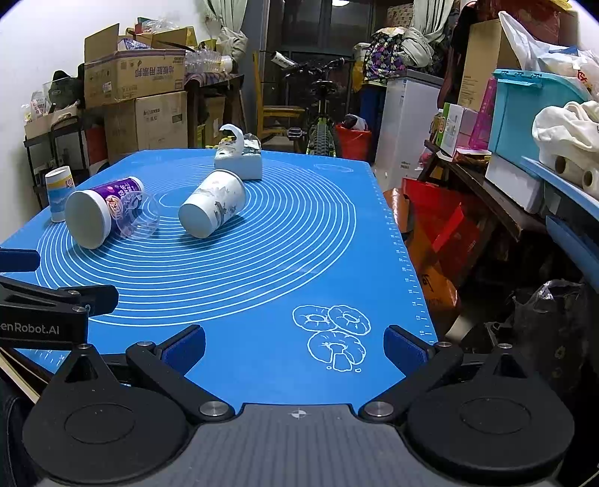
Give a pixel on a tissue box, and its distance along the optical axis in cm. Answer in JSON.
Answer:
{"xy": [240, 159], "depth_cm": 48.2}

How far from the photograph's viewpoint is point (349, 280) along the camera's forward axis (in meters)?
0.293

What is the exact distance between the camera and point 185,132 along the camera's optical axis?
131.3 centimetres

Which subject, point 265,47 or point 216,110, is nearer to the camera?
point 216,110

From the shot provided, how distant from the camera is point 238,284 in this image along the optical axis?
0.902 feet

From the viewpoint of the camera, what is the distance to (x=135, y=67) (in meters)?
0.805

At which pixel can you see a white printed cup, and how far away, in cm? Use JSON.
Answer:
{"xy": [213, 208], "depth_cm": 31.8}

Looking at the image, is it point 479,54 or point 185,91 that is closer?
point 479,54

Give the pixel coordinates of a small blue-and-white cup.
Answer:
(58, 193)

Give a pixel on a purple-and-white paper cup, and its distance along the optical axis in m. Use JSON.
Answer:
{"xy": [99, 210], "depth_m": 0.273}

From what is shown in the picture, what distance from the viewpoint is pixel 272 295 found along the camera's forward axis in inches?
10.49

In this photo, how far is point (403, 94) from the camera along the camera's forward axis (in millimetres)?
1259

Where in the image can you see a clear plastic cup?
[140, 221]

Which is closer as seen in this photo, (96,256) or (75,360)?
(75,360)

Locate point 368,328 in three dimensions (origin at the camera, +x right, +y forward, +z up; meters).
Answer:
(0.062, 0.240, -0.057)

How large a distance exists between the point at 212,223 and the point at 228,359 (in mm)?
174

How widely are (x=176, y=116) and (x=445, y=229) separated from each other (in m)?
1.321

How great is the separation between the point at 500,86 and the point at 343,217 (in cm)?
67.4

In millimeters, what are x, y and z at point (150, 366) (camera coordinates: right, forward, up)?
(-44, 71, -30)

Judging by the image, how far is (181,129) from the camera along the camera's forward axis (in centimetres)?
125.9

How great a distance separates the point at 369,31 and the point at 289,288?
3320mm

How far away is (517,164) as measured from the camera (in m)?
0.532
